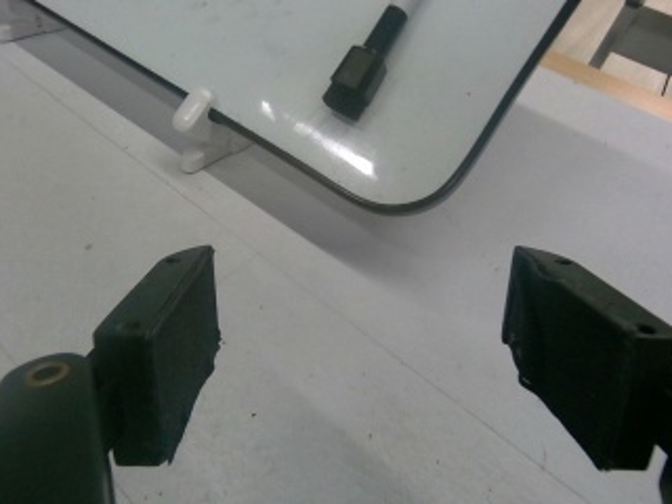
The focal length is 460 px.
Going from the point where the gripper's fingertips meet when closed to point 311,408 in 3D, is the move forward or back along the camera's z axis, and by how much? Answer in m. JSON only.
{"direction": "forward", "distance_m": 0.042}

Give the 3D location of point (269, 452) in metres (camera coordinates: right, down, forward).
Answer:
(-0.021, 0.063, 0.143)

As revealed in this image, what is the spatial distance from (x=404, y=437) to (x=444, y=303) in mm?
61

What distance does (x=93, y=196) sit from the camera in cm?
20.1

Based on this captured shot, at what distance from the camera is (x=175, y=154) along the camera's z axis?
0.748 ft

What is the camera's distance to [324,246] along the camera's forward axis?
20.3 cm

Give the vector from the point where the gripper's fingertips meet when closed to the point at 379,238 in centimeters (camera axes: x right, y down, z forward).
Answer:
(1.5, -1.3, 9.9)

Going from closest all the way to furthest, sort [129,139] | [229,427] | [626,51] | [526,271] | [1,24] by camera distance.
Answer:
[526,271] < [229,427] < [129,139] < [1,24] < [626,51]

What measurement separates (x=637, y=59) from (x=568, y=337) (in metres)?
1.77

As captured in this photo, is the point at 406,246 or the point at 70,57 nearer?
the point at 406,246

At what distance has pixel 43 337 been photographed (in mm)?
155

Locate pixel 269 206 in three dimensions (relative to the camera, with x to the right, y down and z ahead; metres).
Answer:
(-0.031, -0.021, 0.214)

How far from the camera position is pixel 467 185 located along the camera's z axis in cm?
24.9

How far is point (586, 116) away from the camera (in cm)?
32.0

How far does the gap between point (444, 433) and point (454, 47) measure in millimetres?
144

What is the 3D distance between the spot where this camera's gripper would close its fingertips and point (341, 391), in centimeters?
6.4

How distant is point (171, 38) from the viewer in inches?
8.57

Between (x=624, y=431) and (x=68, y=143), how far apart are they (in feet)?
0.81

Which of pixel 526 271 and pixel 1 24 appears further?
pixel 1 24

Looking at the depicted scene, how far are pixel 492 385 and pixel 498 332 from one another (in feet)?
0.08

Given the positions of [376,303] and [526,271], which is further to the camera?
[376,303]

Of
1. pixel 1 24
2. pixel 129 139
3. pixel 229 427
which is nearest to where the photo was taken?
pixel 229 427

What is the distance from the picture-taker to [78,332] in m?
0.16

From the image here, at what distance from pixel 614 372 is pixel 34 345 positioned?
6.62 inches

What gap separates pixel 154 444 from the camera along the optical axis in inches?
2.74

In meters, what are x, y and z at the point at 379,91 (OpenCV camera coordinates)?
(0.017, -0.065, 0.186)

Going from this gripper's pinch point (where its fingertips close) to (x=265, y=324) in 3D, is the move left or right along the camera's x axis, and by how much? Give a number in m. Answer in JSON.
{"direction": "left", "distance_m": 0.032}
